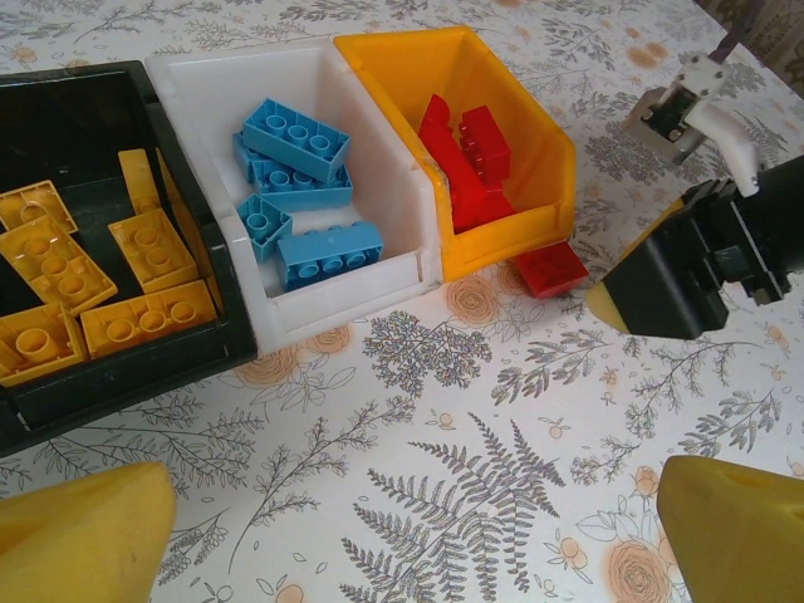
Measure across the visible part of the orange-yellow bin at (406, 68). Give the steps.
Actual size: about 18.3 cm
Edge pixels: (424, 31), (527, 250)
Apparent size = sqrt((527 - 424)^2 + (250 - 31)^2) = 242 px
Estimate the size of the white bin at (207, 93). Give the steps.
Actual size: about 18.4 cm
Edge pixels: (257, 48), (365, 315)
Apparent size = sqrt((365 - 257)^2 + (315 - 48)^2) = 288 px
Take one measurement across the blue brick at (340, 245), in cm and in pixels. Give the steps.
Actual size: about 6.6 cm
Edge pixels: (279, 266), (378, 233)
Apparent size = sqrt((378 - 279)^2 + (266 - 233)^2) = 104 px
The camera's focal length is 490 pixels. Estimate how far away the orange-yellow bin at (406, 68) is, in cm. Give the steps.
Distance from the camera = focal length * actual size / apparent size = 490 * 18.3 / 242 = 37.1 cm
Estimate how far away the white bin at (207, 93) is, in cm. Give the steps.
Distance from the camera = focal length * actual size / apparent size = 490 * 18.4 / 288 = 31.3 cm
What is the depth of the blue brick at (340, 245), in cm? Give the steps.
Distance from the camera = focal length * actual size / apparent size = 490 * 6.6 / 104 = 31.1 cm
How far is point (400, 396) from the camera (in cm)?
29.9
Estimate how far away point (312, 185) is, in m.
0.34
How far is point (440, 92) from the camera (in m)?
0.40
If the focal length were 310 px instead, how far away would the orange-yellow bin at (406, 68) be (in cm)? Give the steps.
Distance from the camera = focal length * actual size / apparent size = 310 * 18.3 / 242 = 23.4 cm
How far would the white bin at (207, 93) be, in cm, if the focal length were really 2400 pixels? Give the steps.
Distance from the camera = focal length * actual size / apparent size = 2400 * 18.4 / 288 = 153.3 cm
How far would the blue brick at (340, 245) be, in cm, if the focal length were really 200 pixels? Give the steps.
Distance from the camera = focal length * actual size / apparent size = 200 * 6.6 / 104 = 12.7 cm
